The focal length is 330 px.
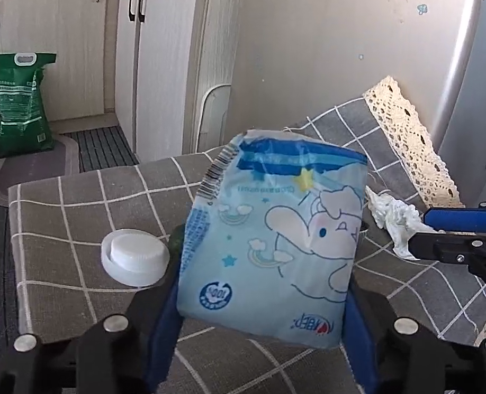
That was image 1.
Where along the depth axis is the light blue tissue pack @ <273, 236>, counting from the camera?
I'd estimate 10.4 cm.
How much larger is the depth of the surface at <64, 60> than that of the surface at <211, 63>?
That's about 54.7 cm.
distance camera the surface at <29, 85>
Maybe 104.0 cm.
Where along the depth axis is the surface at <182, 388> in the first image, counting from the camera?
The depth is 11.2 cm.
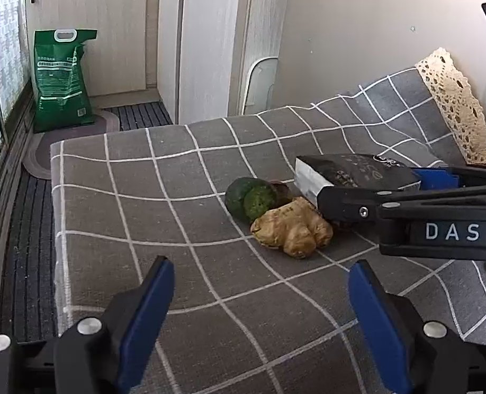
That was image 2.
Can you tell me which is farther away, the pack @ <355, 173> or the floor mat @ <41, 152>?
the floor mat
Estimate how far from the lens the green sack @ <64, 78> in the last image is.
The green sack @ <64, 78> in the last image sits about 109.8 cm away.
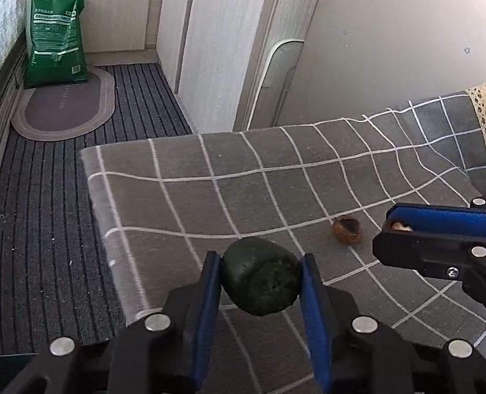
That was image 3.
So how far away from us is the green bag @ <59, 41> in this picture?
The depth is 97.4 cm.
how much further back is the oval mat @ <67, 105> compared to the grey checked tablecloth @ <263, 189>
About 79.0 cm further away.
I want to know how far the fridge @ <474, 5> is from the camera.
I'd say 23.3 cm.
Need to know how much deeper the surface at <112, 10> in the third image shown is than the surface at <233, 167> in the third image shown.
Just about 88.6 cm.
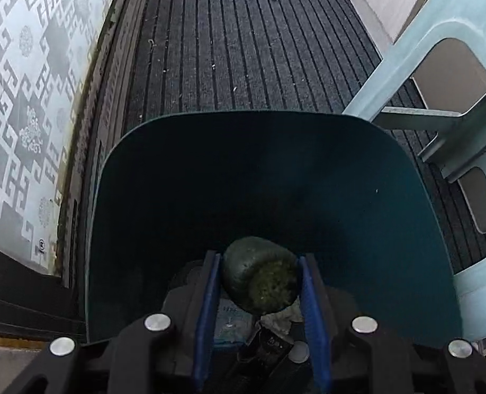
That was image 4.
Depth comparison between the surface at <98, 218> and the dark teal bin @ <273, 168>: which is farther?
The dark teal bin @ <273, 168> is further.
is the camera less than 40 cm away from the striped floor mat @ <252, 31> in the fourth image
No.
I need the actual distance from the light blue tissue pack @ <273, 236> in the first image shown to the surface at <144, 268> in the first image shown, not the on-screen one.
The distance is about 9.2 cm.
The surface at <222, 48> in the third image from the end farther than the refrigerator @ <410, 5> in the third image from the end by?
35.0 cm behind.
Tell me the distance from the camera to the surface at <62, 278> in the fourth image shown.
It's roughly 29.4 cm from the lens.
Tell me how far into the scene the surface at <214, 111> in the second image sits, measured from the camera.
Looks like 73.9 cm.
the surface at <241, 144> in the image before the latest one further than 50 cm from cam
No.
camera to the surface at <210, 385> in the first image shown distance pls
Looks like 11.5 cm.
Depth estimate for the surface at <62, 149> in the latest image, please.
It's 32.9 cm away.
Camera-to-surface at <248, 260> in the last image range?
Close to 10.8 cm.
